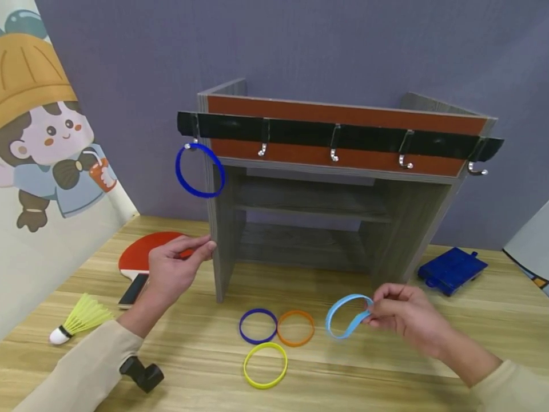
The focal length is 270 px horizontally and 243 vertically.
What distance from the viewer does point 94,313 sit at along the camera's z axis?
1.396 ft

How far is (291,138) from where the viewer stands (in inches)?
12.11

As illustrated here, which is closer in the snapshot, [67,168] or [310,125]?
[310,125]

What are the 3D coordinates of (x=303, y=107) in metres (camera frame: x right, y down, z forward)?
(0.031, -0.119, 0.289)

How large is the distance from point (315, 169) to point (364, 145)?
0.219 ft

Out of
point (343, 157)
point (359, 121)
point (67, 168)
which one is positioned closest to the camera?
point (359, 121)

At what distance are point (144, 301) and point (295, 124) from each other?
31.7 cm

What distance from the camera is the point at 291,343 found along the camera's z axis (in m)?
0.44

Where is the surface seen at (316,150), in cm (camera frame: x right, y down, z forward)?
(5.0, -7.3, 31.4)

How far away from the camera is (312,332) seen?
0.46 meters

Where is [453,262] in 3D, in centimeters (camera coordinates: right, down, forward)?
(40.1, 14.1, 59.2)

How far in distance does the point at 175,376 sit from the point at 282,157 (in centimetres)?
37.0

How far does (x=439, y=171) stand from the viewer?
12.50 inches

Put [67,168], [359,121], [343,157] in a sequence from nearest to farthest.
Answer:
[359,121]
[343,157]
[67,168]

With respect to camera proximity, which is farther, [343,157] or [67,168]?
[67,168]

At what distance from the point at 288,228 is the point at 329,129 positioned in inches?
16.83

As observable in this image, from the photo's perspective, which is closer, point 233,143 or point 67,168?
point 233,143

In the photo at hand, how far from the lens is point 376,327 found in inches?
14.78

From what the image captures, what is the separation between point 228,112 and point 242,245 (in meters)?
0.41

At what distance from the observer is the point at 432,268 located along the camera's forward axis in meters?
0.57

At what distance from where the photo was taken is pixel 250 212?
0.73m

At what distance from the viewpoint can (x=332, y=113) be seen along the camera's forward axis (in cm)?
28.9

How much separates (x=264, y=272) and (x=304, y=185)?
0.23 metres
